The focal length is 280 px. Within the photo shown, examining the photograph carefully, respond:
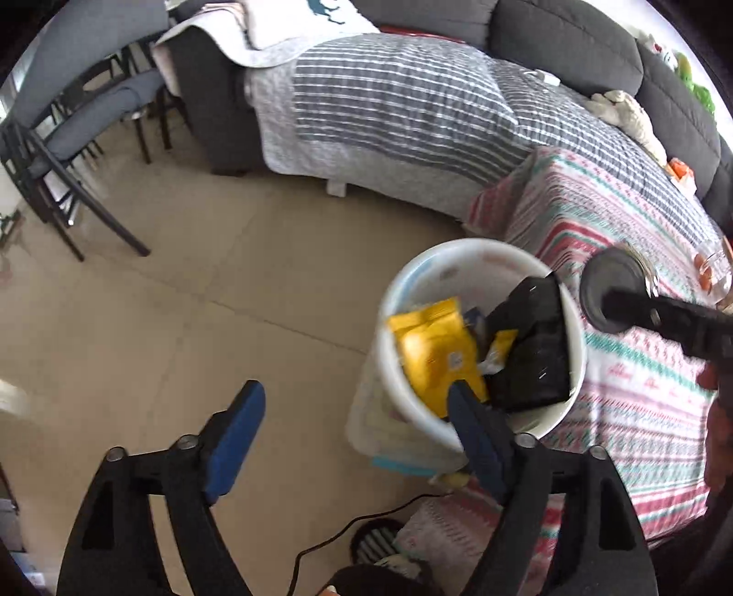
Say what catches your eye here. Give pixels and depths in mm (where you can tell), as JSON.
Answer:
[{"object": "grey striped blanket", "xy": [403, 110], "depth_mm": 409}, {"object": "white bin", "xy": [458, 250], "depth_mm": 246}, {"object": "yellow packet", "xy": [435, 349], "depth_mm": 225}, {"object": "black cable", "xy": [325, 543]}]

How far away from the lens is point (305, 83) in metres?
0.403

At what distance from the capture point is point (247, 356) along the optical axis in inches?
19.88

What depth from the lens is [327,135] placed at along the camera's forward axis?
50.1 cm

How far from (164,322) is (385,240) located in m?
0.544

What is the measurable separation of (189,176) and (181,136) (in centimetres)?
42.1

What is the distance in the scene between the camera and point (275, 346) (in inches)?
20.32

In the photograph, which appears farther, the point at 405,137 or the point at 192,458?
the point at 405,137

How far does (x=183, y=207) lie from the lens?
0.681m

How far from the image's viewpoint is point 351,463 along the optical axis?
43.0 centimetres

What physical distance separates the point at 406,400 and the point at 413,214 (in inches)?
22.61

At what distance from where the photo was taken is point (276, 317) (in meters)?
0.542

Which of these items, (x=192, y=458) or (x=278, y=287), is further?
(x=278, y=287)

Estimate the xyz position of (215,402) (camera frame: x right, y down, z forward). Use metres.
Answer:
(-0.273, 0.177, 0.462)

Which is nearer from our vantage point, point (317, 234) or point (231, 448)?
point (231, 448)

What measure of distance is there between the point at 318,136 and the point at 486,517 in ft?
2.270

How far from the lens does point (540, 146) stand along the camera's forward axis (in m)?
0.349

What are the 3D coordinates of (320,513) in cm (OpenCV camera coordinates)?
(-6.6, 35.0, 38.7)
